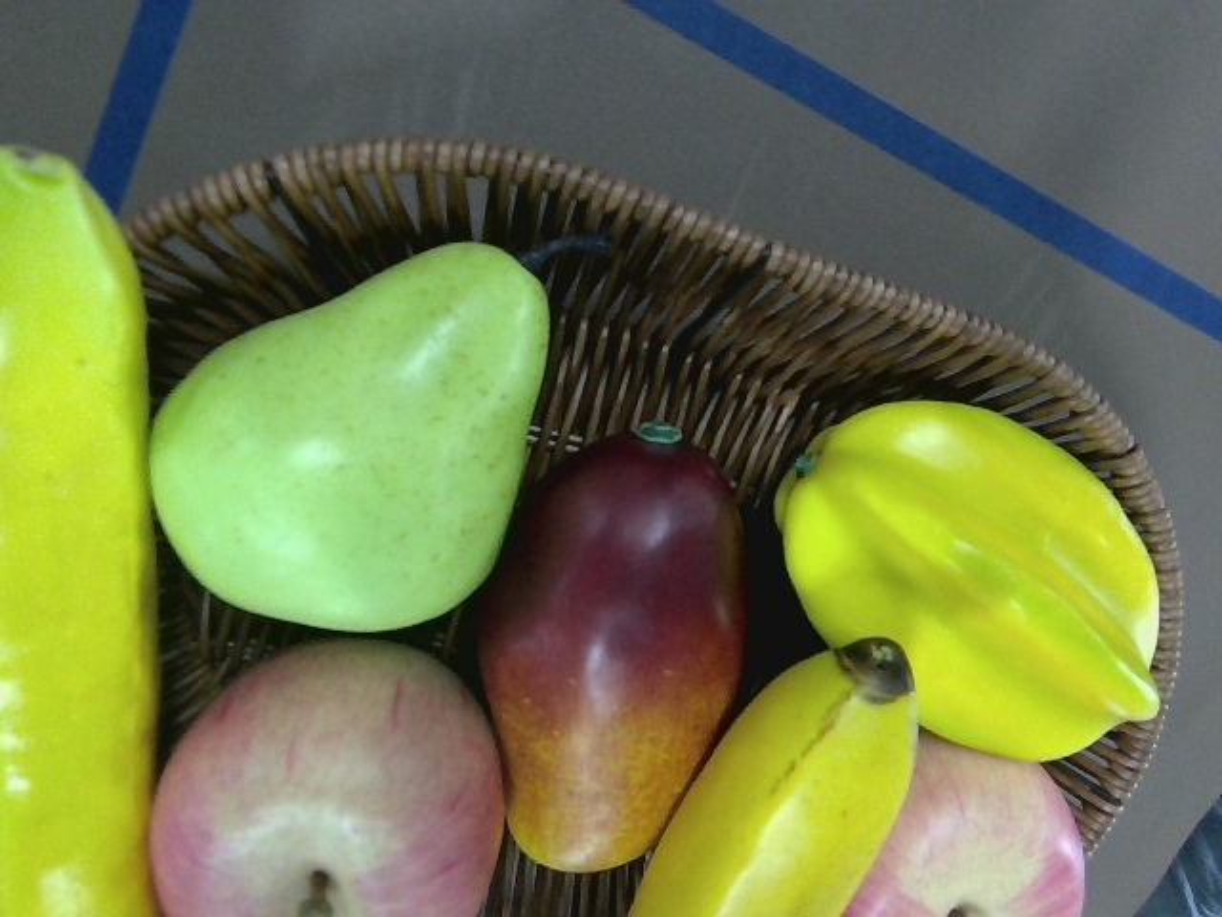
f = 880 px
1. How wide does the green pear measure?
7.9 cm
